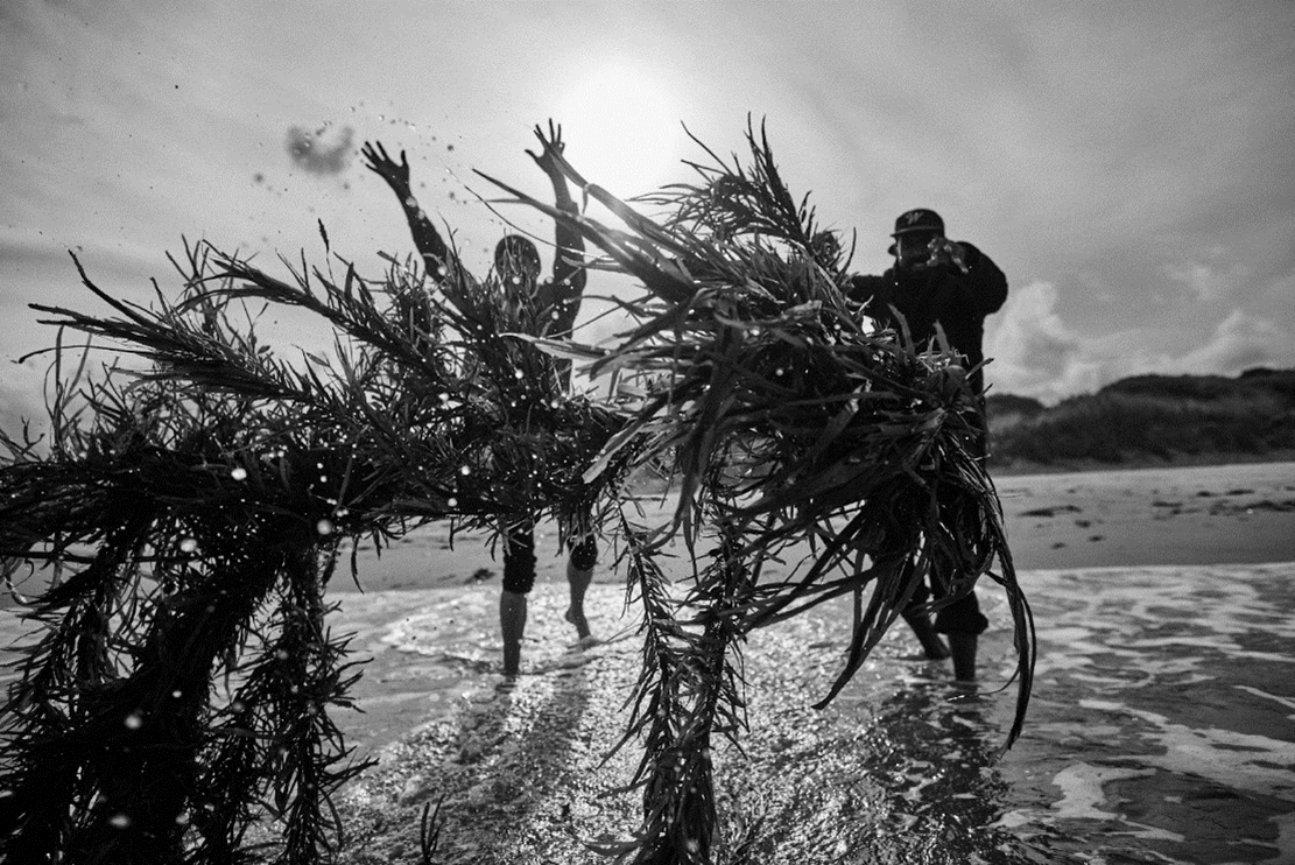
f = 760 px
To pick up the dark jacket, how wide is it across, in m? A rough figure will do. Leave out the unit.
Answer:
0.6
Measure the man wearing cap near (963, 316) for me, longest side. Report lengths in m. A rough figure will do. Leave out the unit.
Answer:
1.8
